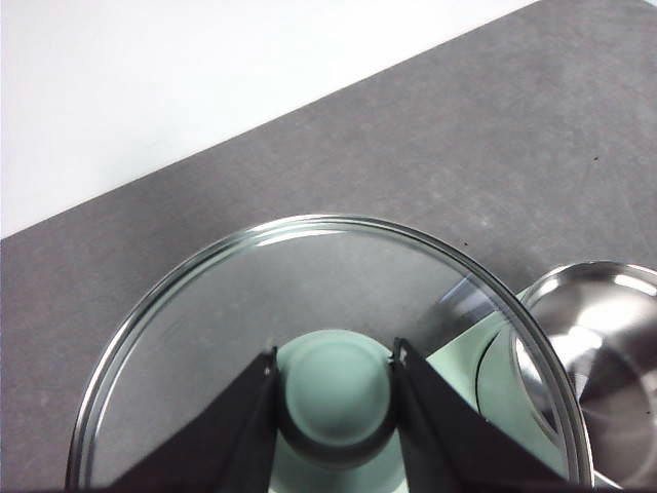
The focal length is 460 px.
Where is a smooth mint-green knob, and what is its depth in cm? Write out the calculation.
Pixel: (336, 384)
Endpoints: (334, 329), (337, 466)
Apparent size = sqrt((337 - 334)^2 + (466 - 329)^2) = 137 px
True size ≈ 2.9 cm
Depth = focal length * true size / apparent size = 460 * 2.9 / 137 = 9.7 cm
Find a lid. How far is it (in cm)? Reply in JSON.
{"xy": [283, 279], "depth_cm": 46.4}
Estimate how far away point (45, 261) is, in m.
0.494
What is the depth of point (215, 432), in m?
0.080
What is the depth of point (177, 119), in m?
0.531
